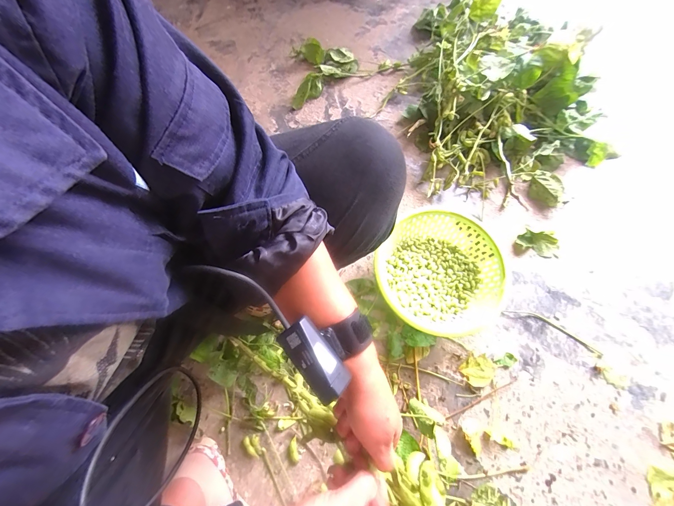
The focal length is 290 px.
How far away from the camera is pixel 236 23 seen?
1007mm

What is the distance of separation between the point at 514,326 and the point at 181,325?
68.8 cm

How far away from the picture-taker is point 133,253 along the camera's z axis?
19.0 cm

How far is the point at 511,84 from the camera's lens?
0.730 m

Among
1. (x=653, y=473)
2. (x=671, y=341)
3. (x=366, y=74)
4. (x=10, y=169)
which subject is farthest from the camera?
(x=366, y=74)

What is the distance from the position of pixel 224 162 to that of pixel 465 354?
25.14 inches

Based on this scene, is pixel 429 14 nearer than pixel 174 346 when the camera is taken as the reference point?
No

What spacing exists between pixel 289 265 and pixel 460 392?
1.850ft

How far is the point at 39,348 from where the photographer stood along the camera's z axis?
0.150 m

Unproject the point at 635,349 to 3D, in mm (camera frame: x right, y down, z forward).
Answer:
(675, 218, 652)

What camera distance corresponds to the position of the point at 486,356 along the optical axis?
64.7cm

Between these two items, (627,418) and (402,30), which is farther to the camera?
(402,30)

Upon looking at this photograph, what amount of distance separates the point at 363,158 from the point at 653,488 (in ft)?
2.788

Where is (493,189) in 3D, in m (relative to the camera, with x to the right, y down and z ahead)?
(0.424, -0.170, 0.779)

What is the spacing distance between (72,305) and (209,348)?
526 mm

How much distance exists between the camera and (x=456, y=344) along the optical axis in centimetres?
65.5

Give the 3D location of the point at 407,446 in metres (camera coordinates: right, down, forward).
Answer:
(0.093, 0.256, 0.381)

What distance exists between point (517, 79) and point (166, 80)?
0.853m

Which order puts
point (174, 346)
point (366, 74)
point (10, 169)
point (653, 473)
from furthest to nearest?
point (366, 74) > point (653, 473) > point (174, 346) > point (10, 169)

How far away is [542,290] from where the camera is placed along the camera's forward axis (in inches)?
27.35

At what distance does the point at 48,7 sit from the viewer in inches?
4.57

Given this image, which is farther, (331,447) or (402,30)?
(402,30)

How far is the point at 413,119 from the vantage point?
2.705 ft
